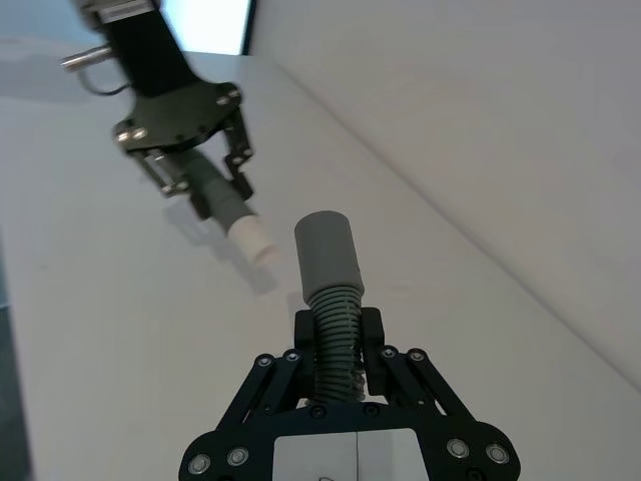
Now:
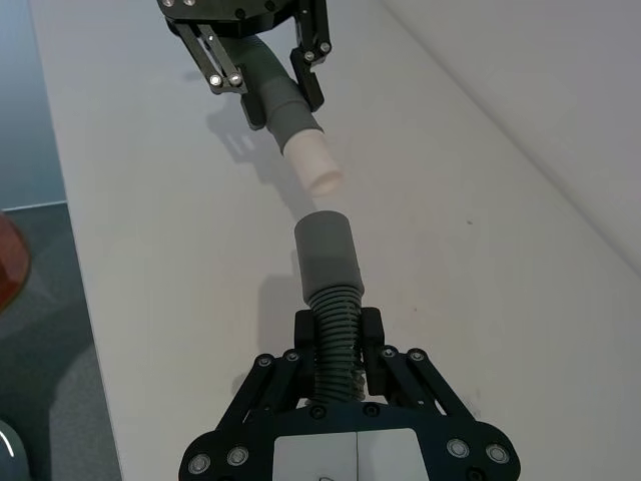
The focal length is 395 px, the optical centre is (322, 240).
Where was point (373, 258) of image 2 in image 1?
[279, 340]
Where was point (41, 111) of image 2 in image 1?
out of view
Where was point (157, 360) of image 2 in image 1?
out of view
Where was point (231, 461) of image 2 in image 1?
on the gripper
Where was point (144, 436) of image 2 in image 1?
out of view
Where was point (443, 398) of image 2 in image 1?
on the gripper
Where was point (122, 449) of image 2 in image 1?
out of view
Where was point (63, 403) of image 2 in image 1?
out of view
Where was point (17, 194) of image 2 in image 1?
out of view
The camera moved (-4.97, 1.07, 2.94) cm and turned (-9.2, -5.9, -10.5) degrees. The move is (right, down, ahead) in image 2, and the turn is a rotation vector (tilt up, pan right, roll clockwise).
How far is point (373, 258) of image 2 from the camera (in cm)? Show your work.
Match in image 1: (279, 340)
Lens distortion: small
Without the rotation = (279, 340) rotated by (9.2, 5.9, 10.5) degrees = (309, 269)
Shift in x = 309 - 373 = -64 px
Pixels from centre = 309 - 322 = -13 px
Depth = (focal length * move right - pixels from centre * move ahead) / shift = (395 * (-4.97) - (-13) * 2.94) / (-64) = (-1963.15 - (-38.22)) / (-64) = -1924.93 / (-64) = 30.1 cm
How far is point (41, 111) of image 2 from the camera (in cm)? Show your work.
Match in image 1: out of view, so can't triangulate
Depth by eye: about 83.9 cm
